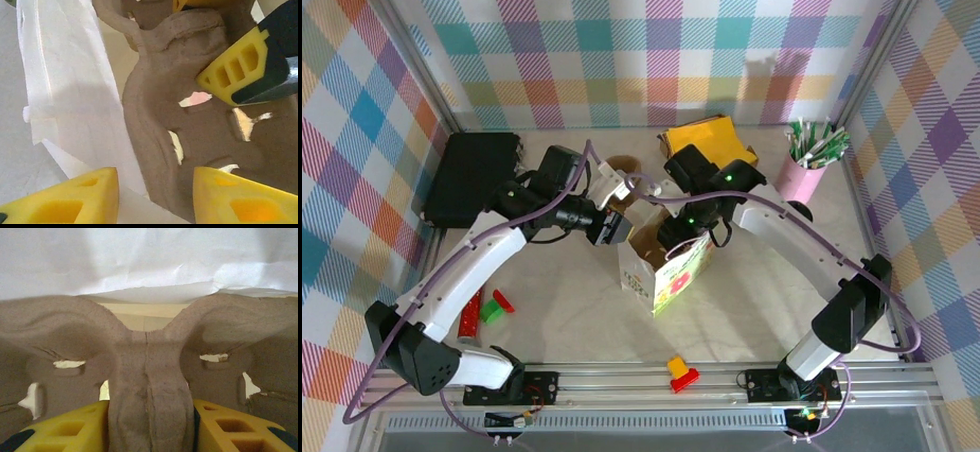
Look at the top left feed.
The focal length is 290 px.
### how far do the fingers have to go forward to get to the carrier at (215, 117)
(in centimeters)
Approx. 8.0 cm.

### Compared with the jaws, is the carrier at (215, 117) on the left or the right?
For the carrier at (215, 117), it's right.

